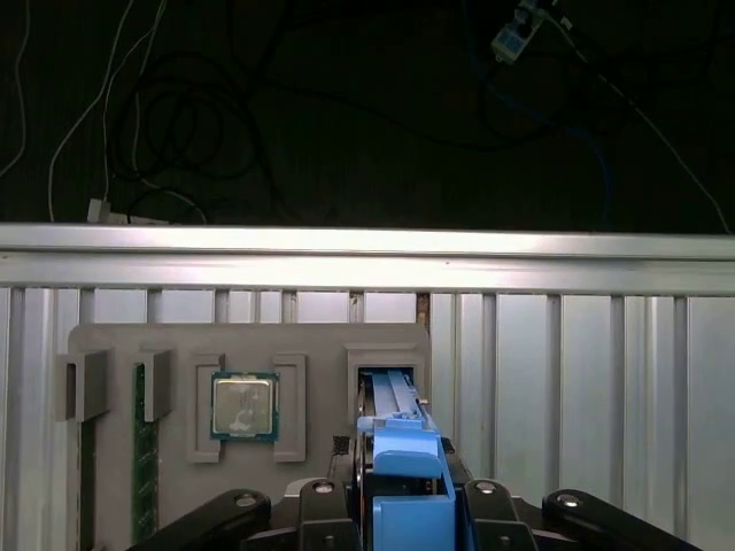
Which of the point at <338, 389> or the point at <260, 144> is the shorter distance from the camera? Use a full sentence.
Of the point at <260, 144> and the point at <338, 389>, the one nearer the lens is the point at <338, 389>.
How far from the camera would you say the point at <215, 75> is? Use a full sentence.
In camera coordinates, the point at <215, 75> has a depth of 110.5 cm.
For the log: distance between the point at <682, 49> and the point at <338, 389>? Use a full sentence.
In the real scene, the point at <682, 49> and the point at <338, 389> are separated by 136.8 cm, point to point.
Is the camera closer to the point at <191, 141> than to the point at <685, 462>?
No
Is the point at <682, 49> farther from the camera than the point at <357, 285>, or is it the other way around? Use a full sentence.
In terms of distance to the camera, between the point at <682, 49> and the point at <357, 285> the larger belongs to the point at <682, 49>.
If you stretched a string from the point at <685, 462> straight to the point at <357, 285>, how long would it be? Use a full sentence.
The 3D distance between the point at <685, 462> and the point at <357, 285> comes to 23.1 cm.
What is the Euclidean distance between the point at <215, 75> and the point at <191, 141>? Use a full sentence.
The Euclidean distance from the point at <215, 75> to the point at <191, 141> measures 17.5 cm.
